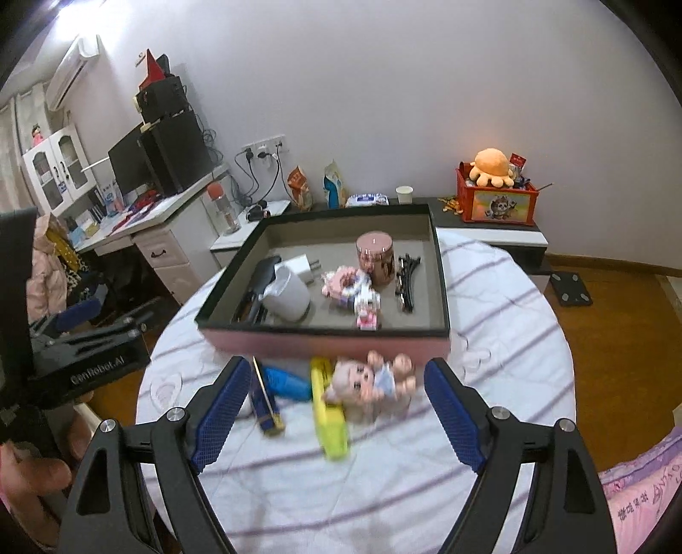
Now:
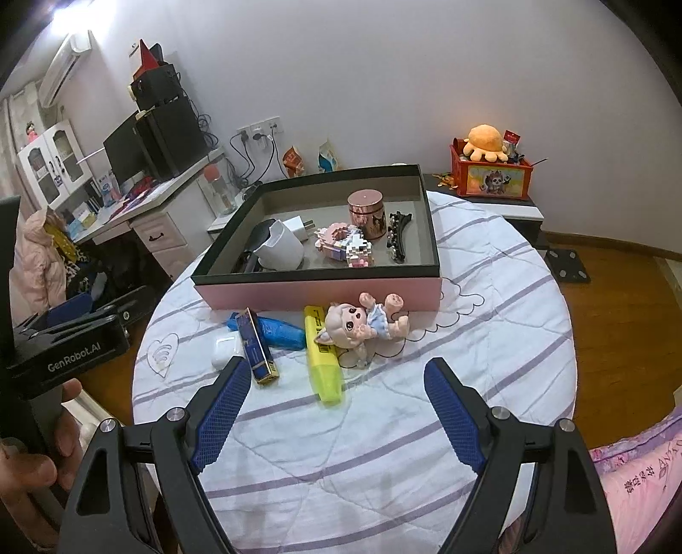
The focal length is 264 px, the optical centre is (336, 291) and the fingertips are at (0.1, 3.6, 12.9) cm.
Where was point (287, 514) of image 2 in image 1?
out of view
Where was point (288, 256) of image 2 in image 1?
[294, 303]
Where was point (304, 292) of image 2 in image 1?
[310, 346]
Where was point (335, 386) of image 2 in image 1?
[341, 443]
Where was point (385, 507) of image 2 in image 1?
[385, 553]
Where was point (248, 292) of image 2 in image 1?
[253, 340]
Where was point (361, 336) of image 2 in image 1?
[369, 398]
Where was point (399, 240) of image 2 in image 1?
[407, 286]
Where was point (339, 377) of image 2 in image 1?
[345, 433]
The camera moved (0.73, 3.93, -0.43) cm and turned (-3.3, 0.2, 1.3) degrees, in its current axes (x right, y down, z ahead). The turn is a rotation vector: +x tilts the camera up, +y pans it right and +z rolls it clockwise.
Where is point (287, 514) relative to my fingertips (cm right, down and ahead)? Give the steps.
Same point in image 1: out of view, so can't triangulate
Estimated depth ≈ 14.7 cm
Right of the camera ≈ -3.7 cm
Down from the camera ≈ 17.2 cm
Offset = (right, down, depth) − fingertips = (-3.7, 17.2, 14.7) − (0.1, 3.6, 12.9) = (-3.8, 13.6, 1.8) cm
Between the fingers? no
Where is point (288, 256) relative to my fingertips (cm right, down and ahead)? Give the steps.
Same point in image 1: (294, 303)
Lens distortion: small
Without the rotation = (294, 303) rotated by (3.3, -0.2, -1.3) degrees = (293, 289)
Disparity in y = 289 − 256 = 33 px
Pixels from centre = 289 − 291 = -2 px
Depth = (focal length × move down − pixels from centre × move ahead) ÷ disparity = (264 × 3.93 − (-2) × (-0.43)) ÷ 33 = (1037.52 − 0.86) ÷ 33 = 1036.66 ÷ 33 = 31.4 cm
Right of the camera = (x − centre x) × depth ÷ focal length = (288 − 336) × 31.4 ÷ 264 = -5.7 cm
Down from the camera = (y − centre y) × depth ÷ focal length = (256 − 291) × 31.4 ÷ 264 = -4.2 cm
Offset = (right, down, depth) − fingertips = (-5.7, -4.2, 31.4) − (0.1, 3.6, 12.9) = (-5.8, -7.8, 18.5) cm
Between the fingers? no
